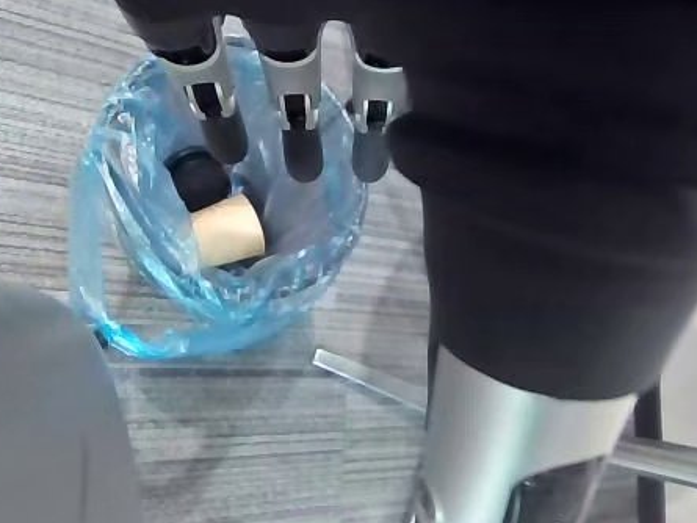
In camera coordinates, the spot at (216,248) has a depth of fifty-one centimetres.
The spot at (436,415) and the spot at (143,434) sit about fifty-six centimetres from each other.
From the lens, the spot at (284,74) is about fifteen centimetres away.
The range from the camera to the spot at (28,93) is fifty-four centimetres.
The distance between the lens and the spot at (451,453) is eight centimetres.
The distance from the camera to the spot at (143,434) is fifty-six centimetres.
